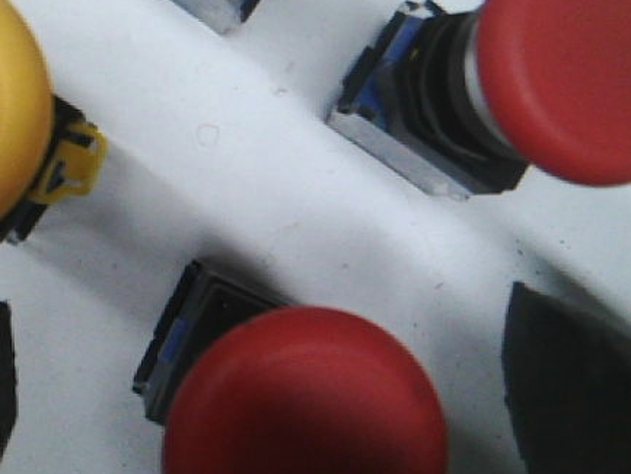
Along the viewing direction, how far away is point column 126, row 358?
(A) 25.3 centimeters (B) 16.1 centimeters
(B) 16.1 centimeters
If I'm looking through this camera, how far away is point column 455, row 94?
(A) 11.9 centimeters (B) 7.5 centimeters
(A) 11.9 centimeters
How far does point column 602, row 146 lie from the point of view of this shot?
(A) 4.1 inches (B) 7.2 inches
(A) 4.1 inches
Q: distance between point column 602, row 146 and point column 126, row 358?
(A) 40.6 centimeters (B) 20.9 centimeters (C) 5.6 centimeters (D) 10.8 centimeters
(D) 10.8 centimeters
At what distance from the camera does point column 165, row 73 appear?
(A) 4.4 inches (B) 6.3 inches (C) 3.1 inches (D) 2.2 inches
(B) 6.3 inches
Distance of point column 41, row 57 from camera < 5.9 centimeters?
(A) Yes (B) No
(B) No
